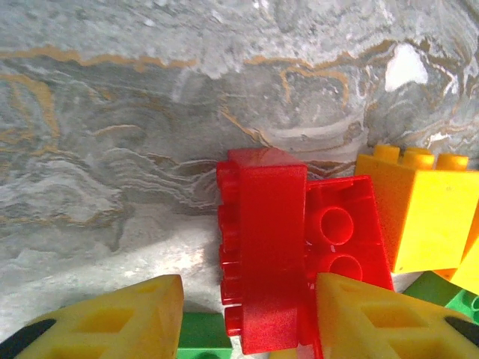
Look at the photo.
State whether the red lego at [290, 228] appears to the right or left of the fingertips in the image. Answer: right
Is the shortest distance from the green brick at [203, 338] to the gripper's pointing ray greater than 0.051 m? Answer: no
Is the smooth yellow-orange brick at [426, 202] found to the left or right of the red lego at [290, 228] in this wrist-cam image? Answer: right
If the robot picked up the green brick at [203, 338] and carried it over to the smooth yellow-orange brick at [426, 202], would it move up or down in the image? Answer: up
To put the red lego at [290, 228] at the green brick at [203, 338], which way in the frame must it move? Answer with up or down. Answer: down
